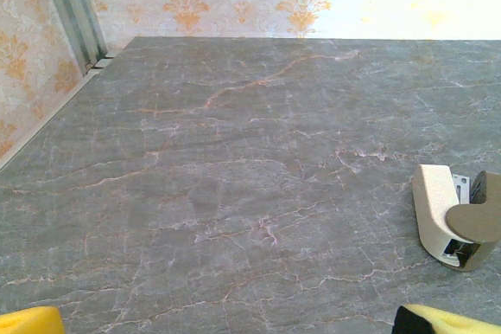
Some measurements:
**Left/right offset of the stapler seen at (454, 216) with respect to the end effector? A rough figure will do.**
Right by 12 cm.

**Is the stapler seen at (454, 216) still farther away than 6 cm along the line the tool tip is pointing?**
Yep.

